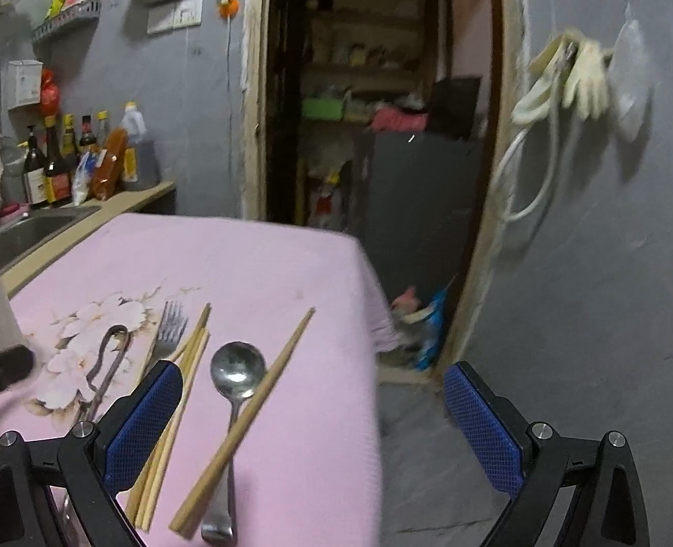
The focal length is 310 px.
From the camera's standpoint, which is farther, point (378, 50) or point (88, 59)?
point (378, 50)

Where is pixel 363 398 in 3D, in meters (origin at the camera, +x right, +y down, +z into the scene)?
(0.021, 0.094, 0.222)

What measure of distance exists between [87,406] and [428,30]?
224.2 centimetres

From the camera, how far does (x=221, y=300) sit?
0.321m

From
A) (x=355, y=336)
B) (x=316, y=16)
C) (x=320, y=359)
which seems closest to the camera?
(x=320, y=359)

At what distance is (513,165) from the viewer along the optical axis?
726 mm

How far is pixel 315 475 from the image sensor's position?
0.164 m

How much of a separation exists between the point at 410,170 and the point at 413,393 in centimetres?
85.1

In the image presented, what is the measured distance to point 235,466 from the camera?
16.3 centimetres

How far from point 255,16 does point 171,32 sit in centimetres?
24.1

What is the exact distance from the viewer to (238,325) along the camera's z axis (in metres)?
0.289

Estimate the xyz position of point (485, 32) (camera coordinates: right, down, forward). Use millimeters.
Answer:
(688, -1054, 955)

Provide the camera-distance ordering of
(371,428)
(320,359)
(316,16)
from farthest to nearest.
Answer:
(316,16)
(320,359)
(371,428)

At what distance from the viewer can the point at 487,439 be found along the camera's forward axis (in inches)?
2.97

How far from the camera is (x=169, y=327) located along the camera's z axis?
0.897 feet

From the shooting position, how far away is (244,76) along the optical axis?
0.665 m

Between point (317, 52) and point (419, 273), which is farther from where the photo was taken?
point (317, 52)

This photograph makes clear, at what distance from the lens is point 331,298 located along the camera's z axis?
34.1 centimetres

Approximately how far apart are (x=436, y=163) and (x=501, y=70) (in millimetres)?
480

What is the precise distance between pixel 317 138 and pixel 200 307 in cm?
185.1

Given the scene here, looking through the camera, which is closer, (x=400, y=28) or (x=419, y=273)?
(x=419, y=273)

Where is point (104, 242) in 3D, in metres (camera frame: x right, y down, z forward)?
(-0.386, -0.053, 0.418)

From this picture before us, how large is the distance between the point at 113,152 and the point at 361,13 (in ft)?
5.870
